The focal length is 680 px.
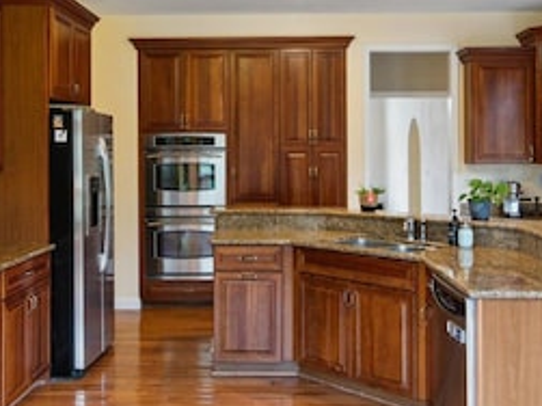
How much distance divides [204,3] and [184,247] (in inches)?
84.2

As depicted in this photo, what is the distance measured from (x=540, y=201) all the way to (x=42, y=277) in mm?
4395

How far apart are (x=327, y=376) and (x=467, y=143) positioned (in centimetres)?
281

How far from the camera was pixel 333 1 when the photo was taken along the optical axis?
18.3ft

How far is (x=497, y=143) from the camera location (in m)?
5.97

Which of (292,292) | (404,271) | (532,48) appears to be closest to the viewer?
(404,271)

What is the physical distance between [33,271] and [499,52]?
420 centimetres

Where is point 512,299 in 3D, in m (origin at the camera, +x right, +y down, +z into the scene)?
(0.96, 0.37, 2.73)

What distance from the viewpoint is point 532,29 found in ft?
18.6

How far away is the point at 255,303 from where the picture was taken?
14.4ft

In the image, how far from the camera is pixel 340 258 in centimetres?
403

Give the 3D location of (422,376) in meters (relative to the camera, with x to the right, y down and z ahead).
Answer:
(0.80, 0.90, 3.67)

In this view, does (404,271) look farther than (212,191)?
No

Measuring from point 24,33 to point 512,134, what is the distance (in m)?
4.10

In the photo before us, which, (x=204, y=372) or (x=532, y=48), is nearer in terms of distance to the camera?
(x=204, y=372)

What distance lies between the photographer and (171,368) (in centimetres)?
459

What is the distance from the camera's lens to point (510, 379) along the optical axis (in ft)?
9.05

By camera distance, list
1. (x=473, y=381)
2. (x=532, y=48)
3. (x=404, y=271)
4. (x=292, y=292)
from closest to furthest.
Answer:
(x=473, y=381) → (x=404, y=271) → (x=292, y=292) → (x=532, y=48)

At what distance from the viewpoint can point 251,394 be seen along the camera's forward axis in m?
4.13

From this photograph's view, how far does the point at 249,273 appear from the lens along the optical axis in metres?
4.37

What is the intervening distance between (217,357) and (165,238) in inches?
75.1

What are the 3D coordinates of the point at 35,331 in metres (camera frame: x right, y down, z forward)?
(-1.39, 0.75, 4.11)

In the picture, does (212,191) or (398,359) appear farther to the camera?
(212,191)
